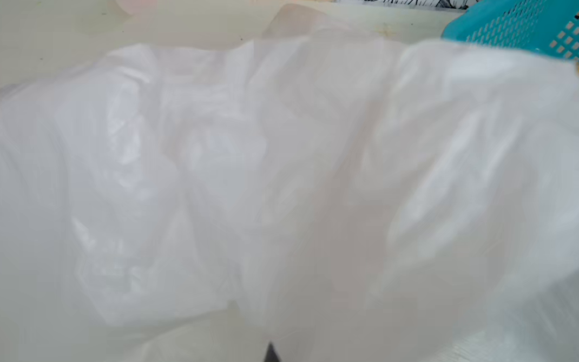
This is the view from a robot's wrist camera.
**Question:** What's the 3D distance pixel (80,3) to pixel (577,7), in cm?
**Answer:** 61.6 cm

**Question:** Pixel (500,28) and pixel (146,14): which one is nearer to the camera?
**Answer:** pixel (500,28)

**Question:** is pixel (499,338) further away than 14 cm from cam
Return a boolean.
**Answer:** true

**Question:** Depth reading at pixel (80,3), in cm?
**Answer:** 44.7 cm

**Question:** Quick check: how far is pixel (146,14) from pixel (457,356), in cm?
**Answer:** 47.6 cm

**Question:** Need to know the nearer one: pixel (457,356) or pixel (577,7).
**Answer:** pixel (457,356)

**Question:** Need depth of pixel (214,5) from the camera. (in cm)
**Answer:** 46.1 cm

